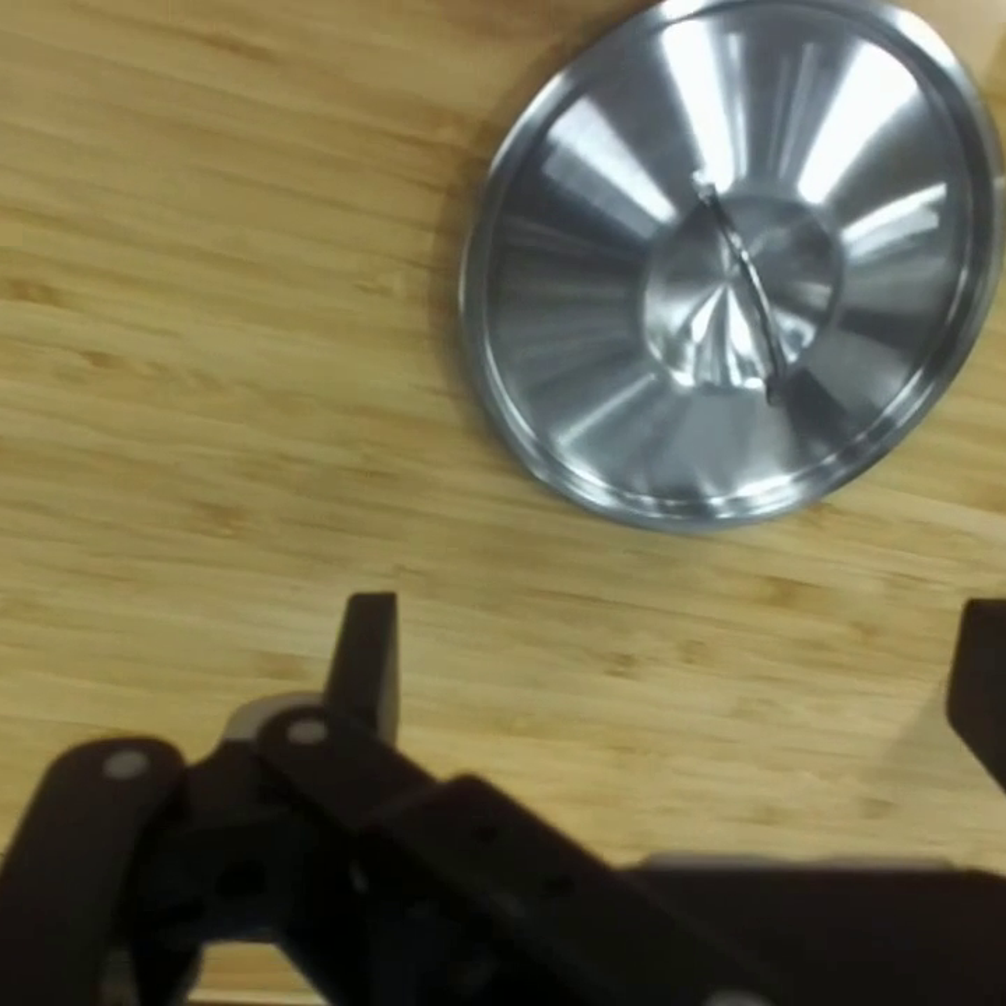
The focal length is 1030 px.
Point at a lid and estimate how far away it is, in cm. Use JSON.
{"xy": [731, 270], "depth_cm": 22.0}
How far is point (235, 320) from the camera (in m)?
0.215
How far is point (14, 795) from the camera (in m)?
0.269
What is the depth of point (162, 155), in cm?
19.6
